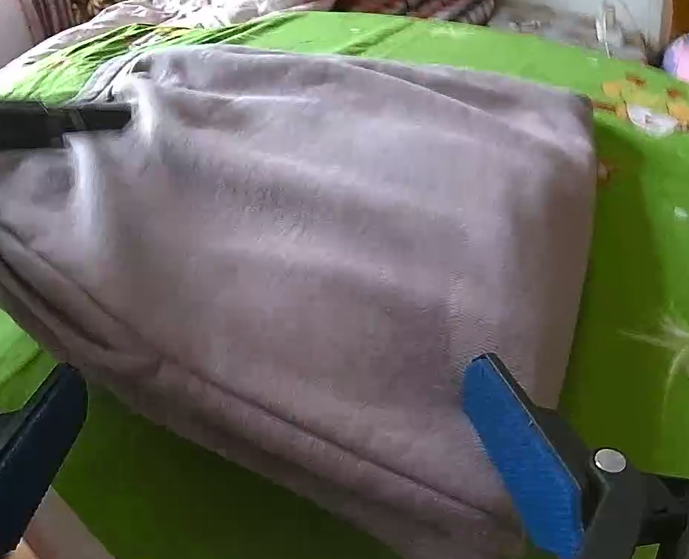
distance camera the point at x=194, y=451
About 0.157 m

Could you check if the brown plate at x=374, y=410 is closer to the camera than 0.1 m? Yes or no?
Not in frame

Find the pale lilac pants. Give the pixel, then the depth in meters.
x=296, y=225, 0.163 m

